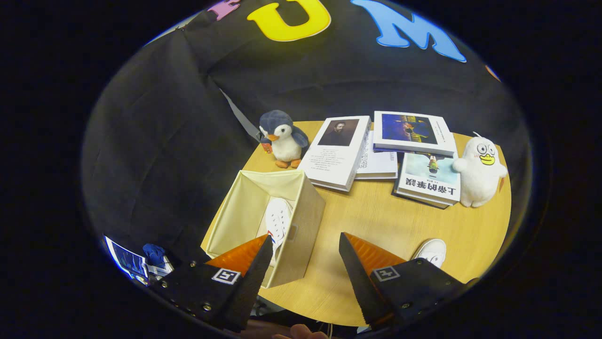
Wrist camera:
**Ranking the cream fabric storage box at [301, 221] and the penguin plush at [282, 139] by distance from the camera, which comes out farther?**
penguin plush

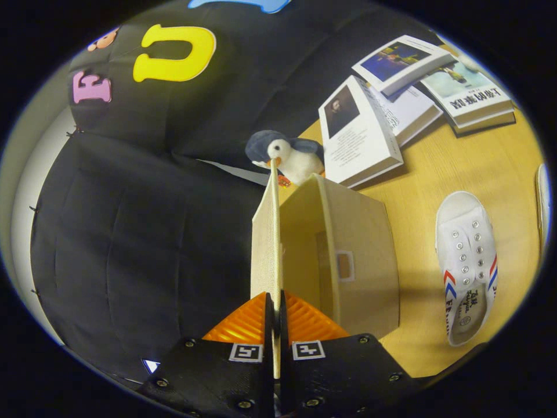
**Ranking the surface at [298, 112] and the storage box at [360, 255] by distance from the camera, which comes out farther?**
surface at [298, 112]

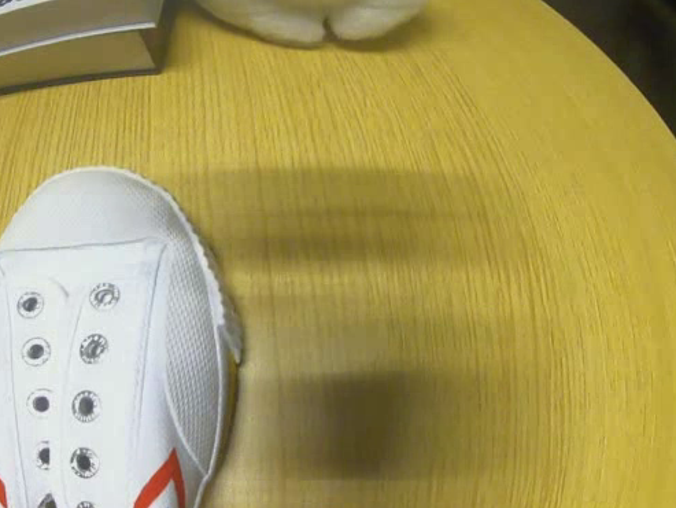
**Ranking the round wooden table at [435, 297] and the surface at [6, 444] by distance from the camera, which comes out farther?**
round wooden table at [435, 297]

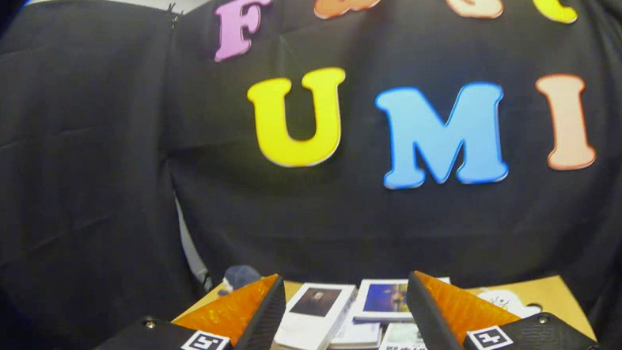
**Ranking the surface at [475, 241] and the surface at [505, 110] by distance from the camera, which comes out farther?**
surface at [475, 241]

